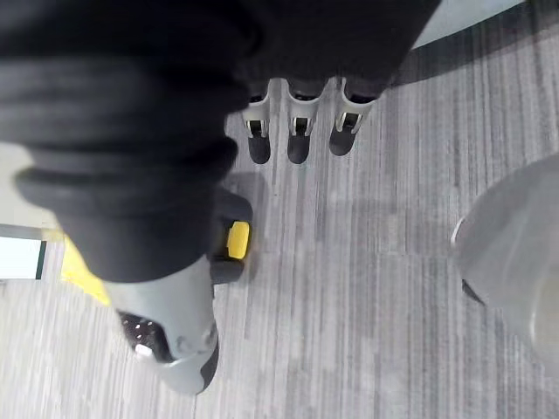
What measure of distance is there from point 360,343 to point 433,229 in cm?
31.4

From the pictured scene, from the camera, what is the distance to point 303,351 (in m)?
0.73

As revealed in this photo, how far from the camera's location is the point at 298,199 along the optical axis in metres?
0.82

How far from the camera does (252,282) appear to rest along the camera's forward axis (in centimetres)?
89.4

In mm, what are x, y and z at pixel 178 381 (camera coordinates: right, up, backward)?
(-26, -46, -75)

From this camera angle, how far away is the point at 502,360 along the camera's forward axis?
46.0 cm

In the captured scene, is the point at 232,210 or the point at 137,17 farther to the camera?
the point at 232,210

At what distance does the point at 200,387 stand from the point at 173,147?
0.07 metres

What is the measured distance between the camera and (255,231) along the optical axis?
3.041 feet

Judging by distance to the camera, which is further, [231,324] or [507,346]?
[231,324]

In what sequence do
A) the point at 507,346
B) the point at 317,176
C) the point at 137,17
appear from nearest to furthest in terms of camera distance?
the point at 137,17, the point at 507,346, the point at 317,176

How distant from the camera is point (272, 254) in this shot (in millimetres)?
858

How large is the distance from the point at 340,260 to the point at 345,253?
0.02m

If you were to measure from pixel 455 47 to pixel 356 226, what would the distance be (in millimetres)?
455

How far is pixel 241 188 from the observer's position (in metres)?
1.02

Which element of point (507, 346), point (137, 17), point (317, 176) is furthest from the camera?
point (317, 176)

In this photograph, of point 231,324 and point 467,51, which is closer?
point 467,51

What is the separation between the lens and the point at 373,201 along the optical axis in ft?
2.17

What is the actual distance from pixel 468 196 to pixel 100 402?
2.08 m

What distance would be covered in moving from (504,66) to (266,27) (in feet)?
2.35

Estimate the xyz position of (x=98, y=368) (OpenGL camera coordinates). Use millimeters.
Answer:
(-1078, -941, -1646)

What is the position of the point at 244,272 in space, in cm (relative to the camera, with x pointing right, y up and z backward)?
(-9.6, -19.2, -93.3)

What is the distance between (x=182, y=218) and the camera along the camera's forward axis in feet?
0.18
